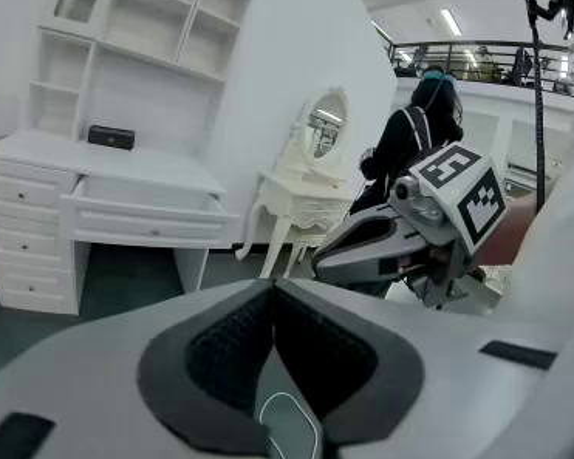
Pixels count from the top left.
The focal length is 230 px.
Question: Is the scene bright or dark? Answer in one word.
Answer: Bright

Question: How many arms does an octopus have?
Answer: Eight arms

Question: Point (170, 108) closer than 0.9 m to the lens? (yes/no)
Answer: no

Question: how far away is the open drawer at (160, 220) from the camera in this shot
In m, please. Digits only.
Answer: 0.70

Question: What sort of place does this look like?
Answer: An indoor room with white furniture

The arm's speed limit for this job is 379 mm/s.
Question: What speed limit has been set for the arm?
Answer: 379 mm/s

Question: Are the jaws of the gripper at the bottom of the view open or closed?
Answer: Closed, tips together

